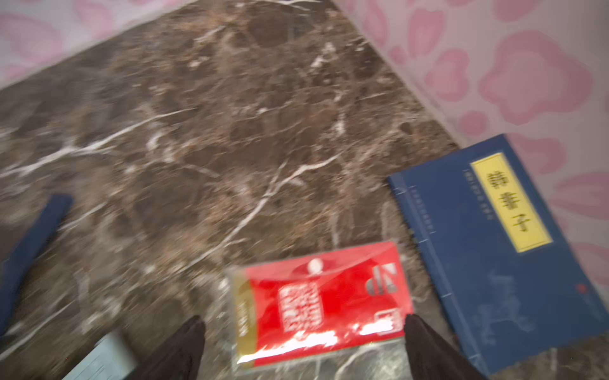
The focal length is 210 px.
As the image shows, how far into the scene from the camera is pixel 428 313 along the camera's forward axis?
205 mm

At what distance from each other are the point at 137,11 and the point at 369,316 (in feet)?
1.54

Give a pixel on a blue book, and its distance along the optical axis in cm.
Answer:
(494, 263), 20.6 cm

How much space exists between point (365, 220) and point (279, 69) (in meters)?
0.21

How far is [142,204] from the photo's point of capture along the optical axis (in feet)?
0.75

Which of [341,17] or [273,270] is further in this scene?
[341,17]

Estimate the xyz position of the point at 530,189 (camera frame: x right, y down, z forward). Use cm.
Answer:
(23.1, -0.1, 21.5)

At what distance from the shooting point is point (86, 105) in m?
0.26

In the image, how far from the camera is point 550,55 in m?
0.20

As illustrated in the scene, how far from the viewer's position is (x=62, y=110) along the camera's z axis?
25.7cm

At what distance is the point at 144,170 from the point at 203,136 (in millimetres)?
73

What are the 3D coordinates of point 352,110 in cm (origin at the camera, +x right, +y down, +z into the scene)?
(6.1, -9.1, 26.0)

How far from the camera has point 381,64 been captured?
0.28m

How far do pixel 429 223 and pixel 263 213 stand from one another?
6.74 inches

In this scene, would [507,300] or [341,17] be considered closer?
[507,300]

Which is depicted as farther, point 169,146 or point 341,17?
point 341,17

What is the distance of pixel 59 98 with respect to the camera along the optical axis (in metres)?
0.26

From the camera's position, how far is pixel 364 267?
207mm
